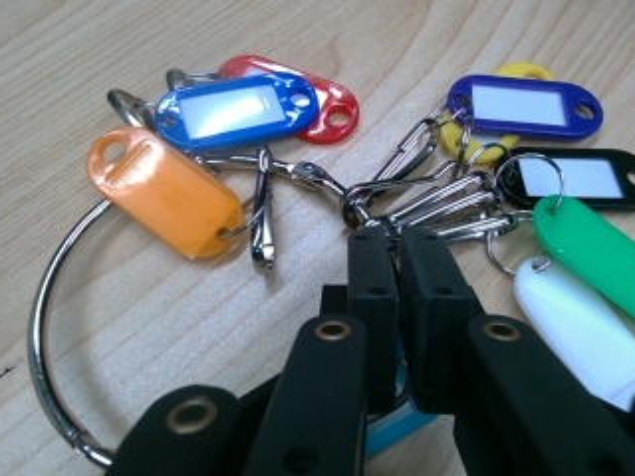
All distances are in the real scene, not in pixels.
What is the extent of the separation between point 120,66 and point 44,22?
0.131ft

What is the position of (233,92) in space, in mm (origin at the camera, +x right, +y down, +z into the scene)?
(-25, -43, 129)

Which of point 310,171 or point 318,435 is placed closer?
point 318,435

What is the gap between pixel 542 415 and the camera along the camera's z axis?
4.9 centimetres

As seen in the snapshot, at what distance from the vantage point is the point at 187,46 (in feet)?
0.509

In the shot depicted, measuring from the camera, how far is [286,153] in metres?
0.133

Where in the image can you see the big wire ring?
(42, 328)

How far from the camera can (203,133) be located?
0.409 feet

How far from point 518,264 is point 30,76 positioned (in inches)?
6.68

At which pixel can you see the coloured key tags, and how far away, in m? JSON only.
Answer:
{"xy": [227, 110], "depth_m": 0.127}

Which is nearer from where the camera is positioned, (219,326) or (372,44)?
(219,326)

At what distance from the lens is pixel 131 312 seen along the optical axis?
4.53 inches

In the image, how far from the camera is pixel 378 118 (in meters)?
0.136

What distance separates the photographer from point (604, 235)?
0.107 metres

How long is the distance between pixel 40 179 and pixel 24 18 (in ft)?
0.246

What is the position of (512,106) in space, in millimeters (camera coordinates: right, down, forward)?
(59, -40, 126)

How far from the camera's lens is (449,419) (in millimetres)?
98

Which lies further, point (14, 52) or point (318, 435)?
point (14, 52)

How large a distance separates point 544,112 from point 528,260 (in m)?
0.048
